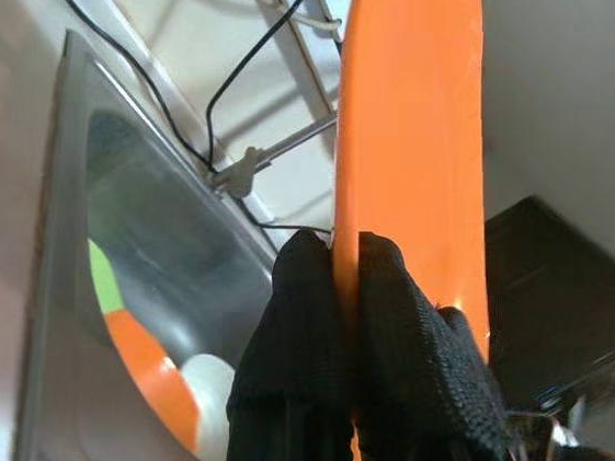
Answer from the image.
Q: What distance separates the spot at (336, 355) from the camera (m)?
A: 0.063
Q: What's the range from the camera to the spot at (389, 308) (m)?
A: 0.070
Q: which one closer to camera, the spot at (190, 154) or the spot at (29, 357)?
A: spot at (29, 357)
